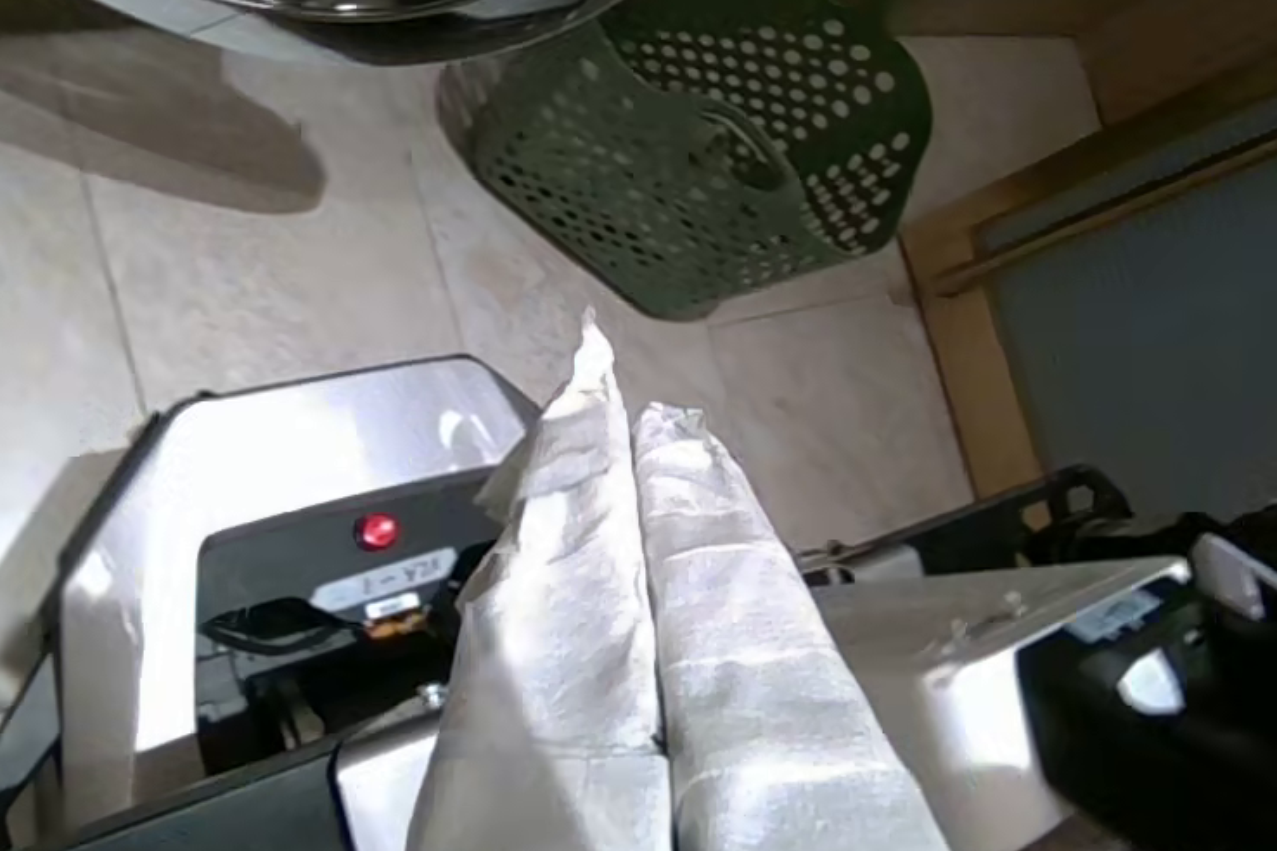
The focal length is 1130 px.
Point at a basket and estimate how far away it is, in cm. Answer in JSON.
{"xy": [698, 140], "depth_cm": 100.4}
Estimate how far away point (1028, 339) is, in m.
1.43
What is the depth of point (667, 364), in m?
1.33
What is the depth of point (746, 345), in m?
1.39
